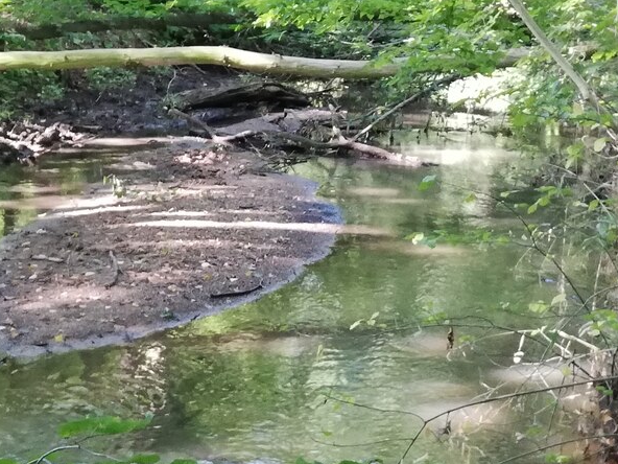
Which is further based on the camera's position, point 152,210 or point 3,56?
point 152,210

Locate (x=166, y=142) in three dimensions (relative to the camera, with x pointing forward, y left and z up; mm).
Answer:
(15228, 2140, 1368)

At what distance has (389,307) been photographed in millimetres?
8459

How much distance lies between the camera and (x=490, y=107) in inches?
592

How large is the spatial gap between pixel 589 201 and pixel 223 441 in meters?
4.10

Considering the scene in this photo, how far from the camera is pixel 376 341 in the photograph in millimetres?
7655

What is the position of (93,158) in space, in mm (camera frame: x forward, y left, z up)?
(14184, 3006, 1046)

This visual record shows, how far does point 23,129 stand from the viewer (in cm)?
1464

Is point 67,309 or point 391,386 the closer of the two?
point 391,386

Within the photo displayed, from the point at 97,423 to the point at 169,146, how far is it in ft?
41.8

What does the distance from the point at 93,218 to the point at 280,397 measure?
4.65 metres

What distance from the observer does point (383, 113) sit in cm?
720

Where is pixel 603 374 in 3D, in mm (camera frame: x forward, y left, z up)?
(5163, -1580, -762)

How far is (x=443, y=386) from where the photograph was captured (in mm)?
6665

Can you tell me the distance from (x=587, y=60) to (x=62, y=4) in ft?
34.5

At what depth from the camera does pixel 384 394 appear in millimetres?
6580

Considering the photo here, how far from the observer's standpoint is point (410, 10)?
27.6 feet

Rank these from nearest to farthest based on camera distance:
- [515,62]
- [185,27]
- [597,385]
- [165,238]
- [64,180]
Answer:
[597,385] < [515,62] < [165,238] < [64,180] < [185,27]

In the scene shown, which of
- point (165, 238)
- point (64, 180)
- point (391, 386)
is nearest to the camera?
point (391, 386)

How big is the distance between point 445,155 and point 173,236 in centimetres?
677

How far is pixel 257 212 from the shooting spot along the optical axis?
452 inches

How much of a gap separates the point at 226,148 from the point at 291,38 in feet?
15.4

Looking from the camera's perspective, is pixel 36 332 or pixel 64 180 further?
pixel 64 180
